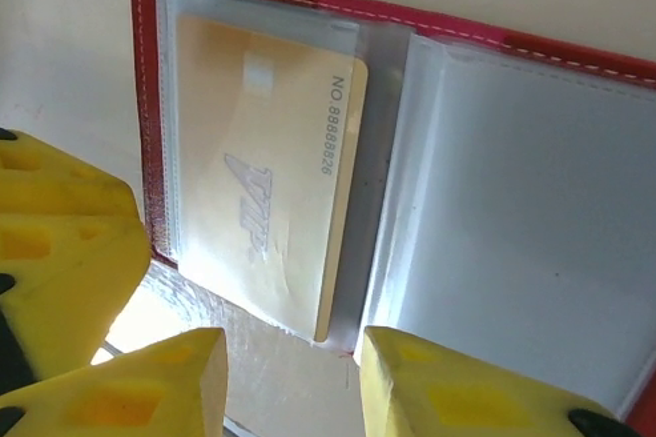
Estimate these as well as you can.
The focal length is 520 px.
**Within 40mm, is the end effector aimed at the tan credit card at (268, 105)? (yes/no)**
Yes

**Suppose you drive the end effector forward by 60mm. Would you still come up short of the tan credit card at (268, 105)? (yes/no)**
No

